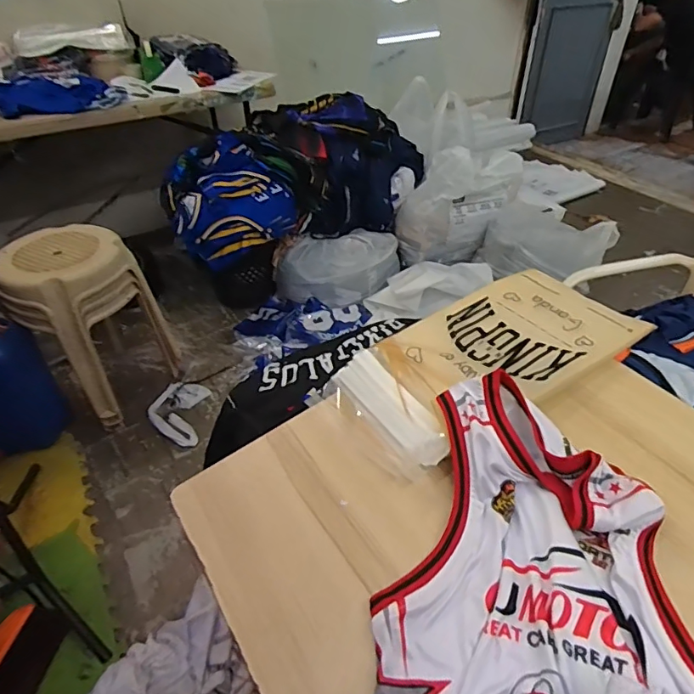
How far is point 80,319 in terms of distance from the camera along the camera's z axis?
1.328 metres

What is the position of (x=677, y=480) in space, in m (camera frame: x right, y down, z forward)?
(0.377, 0.152, 0.554)

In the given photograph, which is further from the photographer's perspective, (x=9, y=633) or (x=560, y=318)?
(x=9, y=633)

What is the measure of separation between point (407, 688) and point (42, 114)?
1.879 m

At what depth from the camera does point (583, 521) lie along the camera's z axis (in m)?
0.507

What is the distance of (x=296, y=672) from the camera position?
46.2 cm

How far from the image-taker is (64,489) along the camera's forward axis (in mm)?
1361

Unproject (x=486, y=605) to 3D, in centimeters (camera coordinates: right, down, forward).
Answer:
(13.5, 25.0, 47.6)

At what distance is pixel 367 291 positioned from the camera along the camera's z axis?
6.350 feet

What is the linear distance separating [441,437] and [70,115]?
163.5 cm

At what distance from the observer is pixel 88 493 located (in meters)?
1.369

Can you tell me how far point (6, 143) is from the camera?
1.478m

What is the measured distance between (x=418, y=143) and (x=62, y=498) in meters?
1.861

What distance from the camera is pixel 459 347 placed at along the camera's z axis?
2.325 ft

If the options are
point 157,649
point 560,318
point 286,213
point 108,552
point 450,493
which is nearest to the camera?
point 450,493

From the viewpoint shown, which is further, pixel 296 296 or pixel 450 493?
pixel 296 296

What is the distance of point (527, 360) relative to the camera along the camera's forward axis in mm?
674

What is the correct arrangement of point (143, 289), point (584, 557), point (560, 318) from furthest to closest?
point (143, 289) > point (560, 318) > point (584, 557)

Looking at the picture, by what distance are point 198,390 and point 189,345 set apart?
0.262m

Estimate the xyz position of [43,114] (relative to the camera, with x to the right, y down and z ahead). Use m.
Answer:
(-0.981, -0.754, 1.615)

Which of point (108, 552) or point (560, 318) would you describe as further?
point (108, 552)

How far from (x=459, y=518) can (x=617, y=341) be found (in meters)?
0.359

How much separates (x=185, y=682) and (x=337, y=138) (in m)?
1.678
